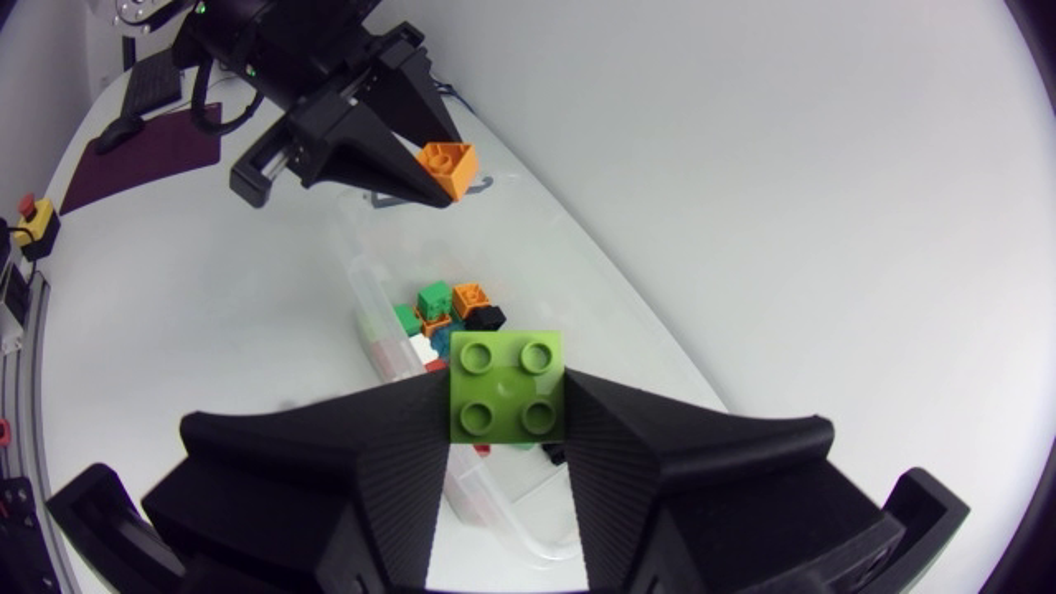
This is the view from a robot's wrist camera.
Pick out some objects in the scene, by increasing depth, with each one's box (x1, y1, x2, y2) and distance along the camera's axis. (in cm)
green toy brick: [449, 332, 564, 444], 9.3 cm
clear plastic bin: [330, 190, 581, 568], 32.2 cm
green toy brick: [394, 304, 422, 337], 37.2 cm
green toy brick: [417, 280, 452, 320], 37.2 cm
blue toy brick: [431, 322, 464, 361], 37.4 cm
black toy brick: [464, 305, 507, 332], 38.0 cm

